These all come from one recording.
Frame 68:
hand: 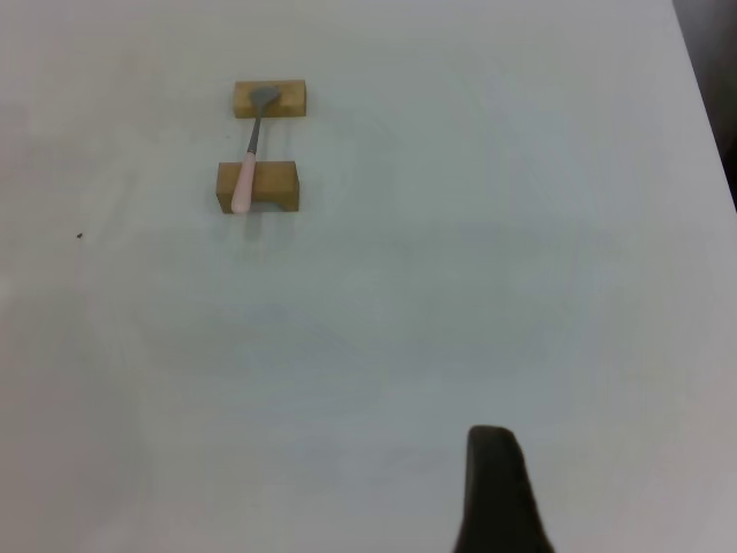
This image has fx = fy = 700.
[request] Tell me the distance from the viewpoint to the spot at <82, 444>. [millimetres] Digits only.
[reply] 476
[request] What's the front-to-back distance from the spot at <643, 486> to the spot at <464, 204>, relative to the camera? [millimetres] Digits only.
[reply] 106
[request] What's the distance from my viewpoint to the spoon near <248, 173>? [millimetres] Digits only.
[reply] 545
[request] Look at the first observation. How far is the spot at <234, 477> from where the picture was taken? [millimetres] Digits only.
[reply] 466
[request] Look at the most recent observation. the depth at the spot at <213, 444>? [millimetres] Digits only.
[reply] 477
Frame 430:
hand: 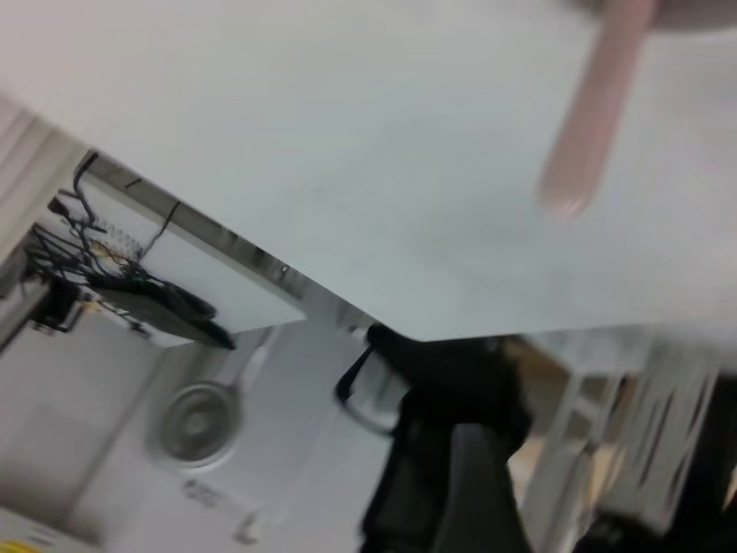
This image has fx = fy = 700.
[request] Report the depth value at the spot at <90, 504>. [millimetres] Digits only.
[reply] 2207
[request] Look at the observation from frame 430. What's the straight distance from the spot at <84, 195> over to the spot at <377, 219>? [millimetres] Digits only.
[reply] 695
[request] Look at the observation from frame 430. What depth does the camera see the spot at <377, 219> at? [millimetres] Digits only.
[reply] 514
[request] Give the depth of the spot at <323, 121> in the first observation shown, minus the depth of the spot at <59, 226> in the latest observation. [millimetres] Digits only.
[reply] -665
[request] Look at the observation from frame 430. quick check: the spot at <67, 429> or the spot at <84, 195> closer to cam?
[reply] spot at <84, 195>
